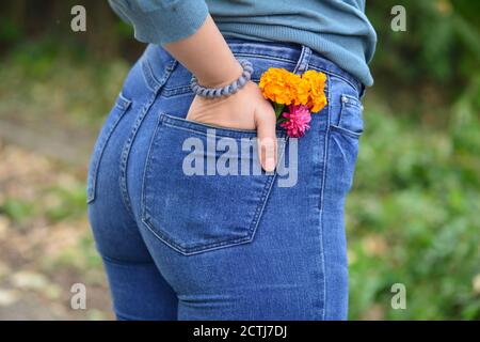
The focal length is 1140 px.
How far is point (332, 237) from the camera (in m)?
1.379
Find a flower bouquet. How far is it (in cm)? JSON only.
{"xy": [293, 97], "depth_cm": 135.2}
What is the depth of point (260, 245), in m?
1.353
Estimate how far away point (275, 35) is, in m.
1.383
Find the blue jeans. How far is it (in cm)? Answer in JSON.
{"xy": [222, 212], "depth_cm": 135.7}
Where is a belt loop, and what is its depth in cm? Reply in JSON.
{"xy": [303, 60], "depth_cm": 138.2}
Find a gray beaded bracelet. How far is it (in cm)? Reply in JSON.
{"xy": [226, 88], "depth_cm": 135.9}
